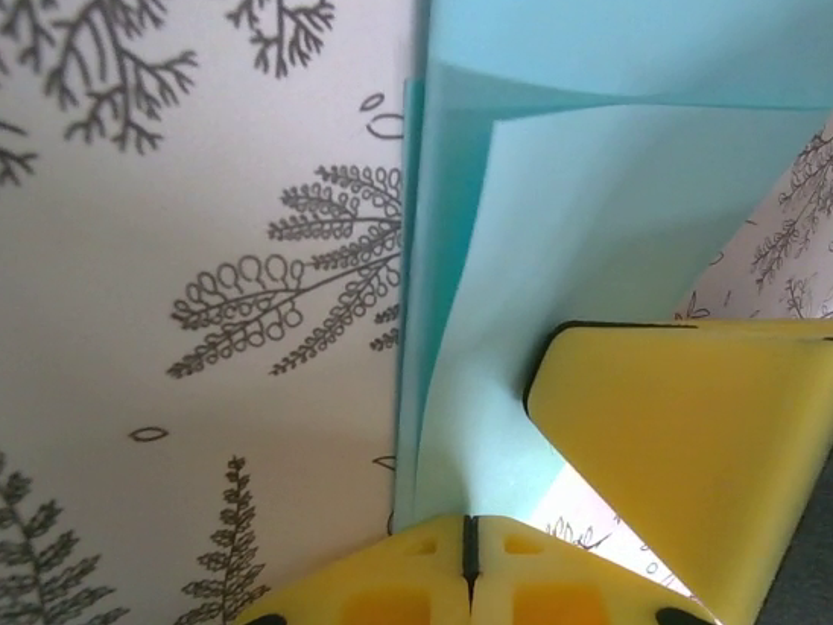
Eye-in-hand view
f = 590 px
Please check if the fingers are aligned to the teal paper seen at (532, 38) within 0.05 metres.
nope
